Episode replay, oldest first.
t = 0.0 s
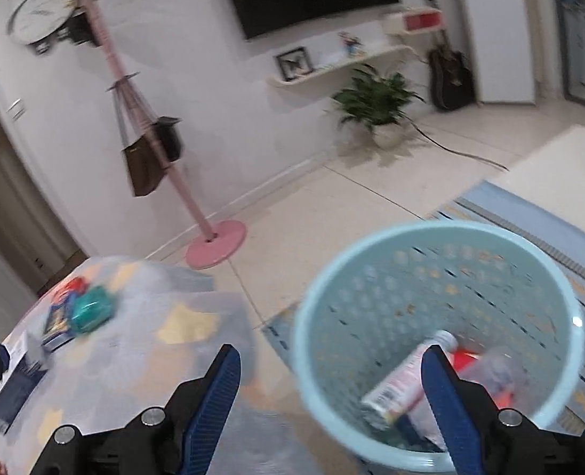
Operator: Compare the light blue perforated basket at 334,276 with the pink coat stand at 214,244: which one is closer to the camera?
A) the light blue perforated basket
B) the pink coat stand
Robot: A
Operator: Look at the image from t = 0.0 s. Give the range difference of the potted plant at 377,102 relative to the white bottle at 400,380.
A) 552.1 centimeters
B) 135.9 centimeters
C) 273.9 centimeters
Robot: B
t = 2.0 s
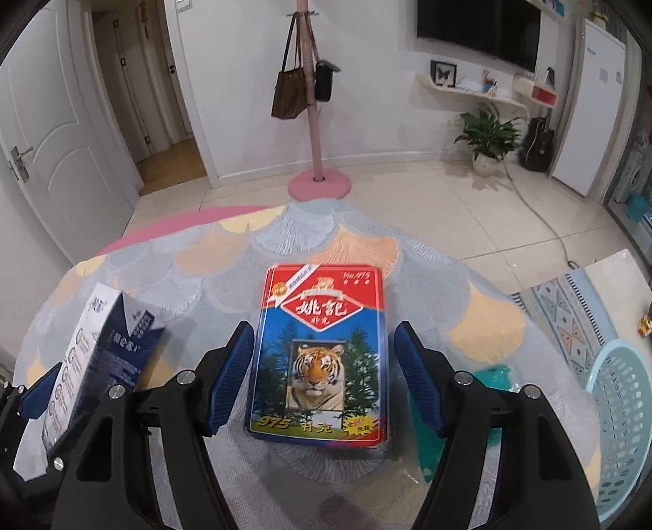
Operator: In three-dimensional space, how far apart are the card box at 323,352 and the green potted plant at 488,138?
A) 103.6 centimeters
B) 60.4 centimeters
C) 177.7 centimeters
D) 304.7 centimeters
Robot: C
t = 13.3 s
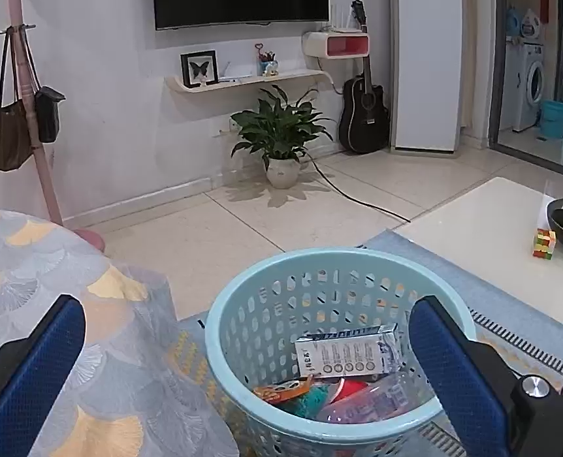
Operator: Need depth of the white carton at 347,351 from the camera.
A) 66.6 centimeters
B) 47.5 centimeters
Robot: B
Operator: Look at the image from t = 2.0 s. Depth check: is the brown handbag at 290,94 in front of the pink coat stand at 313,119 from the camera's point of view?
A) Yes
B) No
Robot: A
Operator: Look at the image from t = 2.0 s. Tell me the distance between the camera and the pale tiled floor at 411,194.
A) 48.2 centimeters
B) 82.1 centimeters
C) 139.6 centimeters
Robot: C
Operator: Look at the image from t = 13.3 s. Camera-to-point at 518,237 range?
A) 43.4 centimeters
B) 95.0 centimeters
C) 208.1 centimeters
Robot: B
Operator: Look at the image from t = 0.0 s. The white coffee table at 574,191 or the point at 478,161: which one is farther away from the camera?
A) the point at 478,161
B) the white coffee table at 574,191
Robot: A
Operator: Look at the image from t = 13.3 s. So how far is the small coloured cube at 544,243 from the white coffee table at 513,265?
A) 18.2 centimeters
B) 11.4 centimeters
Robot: B
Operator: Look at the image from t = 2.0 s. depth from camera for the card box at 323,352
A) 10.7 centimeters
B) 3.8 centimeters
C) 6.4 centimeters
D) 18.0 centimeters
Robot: A
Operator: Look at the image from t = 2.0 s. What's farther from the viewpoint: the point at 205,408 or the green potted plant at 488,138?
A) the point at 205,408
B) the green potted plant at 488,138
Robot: B
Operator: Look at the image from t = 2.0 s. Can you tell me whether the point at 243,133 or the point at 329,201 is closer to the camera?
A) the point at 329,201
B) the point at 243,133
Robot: A
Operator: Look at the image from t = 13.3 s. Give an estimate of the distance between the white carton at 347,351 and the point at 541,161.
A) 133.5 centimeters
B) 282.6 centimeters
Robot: B
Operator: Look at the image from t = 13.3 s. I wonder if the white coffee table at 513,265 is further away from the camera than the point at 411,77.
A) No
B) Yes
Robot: A
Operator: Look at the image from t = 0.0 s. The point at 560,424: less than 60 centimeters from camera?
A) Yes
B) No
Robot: A
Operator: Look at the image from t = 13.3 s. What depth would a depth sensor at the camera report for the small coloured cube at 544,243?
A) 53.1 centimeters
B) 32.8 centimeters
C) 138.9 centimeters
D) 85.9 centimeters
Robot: D
